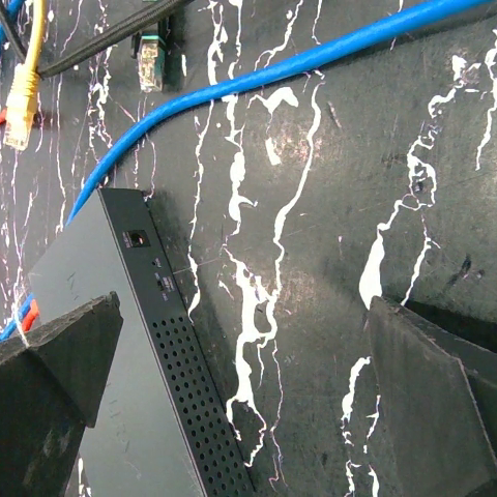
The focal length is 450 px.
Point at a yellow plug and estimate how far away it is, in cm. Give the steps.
Pixel: (21, 104)
Endpoints: (18, 149), (24, 65)
Span in the image = sqrt((24 - 18)^2 + (149 - 65)^2) = 84 px
True span: about 4.6 cm
Distance = focal length * true span / span in the image = 450 * 4.6 / 84 = 24.6 cm
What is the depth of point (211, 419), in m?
0.200
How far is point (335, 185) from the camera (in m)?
0.161
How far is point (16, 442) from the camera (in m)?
0.087
